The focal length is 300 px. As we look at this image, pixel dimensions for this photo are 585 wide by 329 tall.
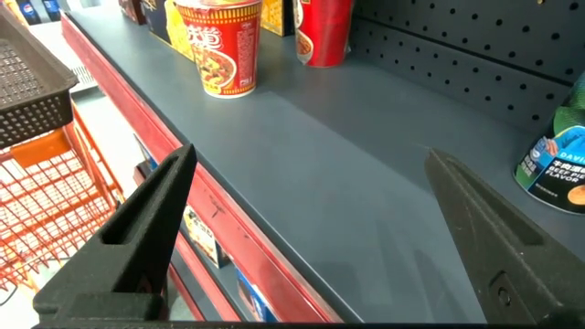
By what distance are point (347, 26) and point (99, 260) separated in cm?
38.2

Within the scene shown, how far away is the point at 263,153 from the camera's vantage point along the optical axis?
0.273 metres

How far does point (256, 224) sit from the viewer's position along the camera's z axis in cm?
23.6

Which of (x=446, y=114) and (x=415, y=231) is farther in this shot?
(x=446, y=114)

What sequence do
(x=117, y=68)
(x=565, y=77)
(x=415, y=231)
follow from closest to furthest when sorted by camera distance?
(x=415, y=231) < (x=565, y=77) < (x=117, y=68)

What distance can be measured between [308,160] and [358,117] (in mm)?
82

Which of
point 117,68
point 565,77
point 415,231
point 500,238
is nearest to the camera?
point 500,238

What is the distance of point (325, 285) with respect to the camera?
199 mm

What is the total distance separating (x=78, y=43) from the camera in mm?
490

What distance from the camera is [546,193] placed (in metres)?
0.242

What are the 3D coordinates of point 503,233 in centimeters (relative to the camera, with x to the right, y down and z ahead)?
(5.6, 1.9, 7.9)

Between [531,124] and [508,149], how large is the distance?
68 millimetres

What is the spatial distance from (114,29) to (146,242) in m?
0.515

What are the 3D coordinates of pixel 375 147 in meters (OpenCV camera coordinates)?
(0.078, -0.015, 0.279)

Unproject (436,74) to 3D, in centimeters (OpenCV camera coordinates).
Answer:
(18.4, -11.3, 37.8)

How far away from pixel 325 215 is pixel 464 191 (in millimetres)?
144

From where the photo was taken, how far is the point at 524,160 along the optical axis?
0.836 feet

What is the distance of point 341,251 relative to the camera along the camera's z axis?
0.212 meters

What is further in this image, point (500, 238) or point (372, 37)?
point (372, 37)

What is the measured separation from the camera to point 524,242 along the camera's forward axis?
0.258 feet

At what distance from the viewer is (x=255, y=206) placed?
0.782 ft

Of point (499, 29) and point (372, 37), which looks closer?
point (499, 29)

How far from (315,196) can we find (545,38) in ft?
0.893
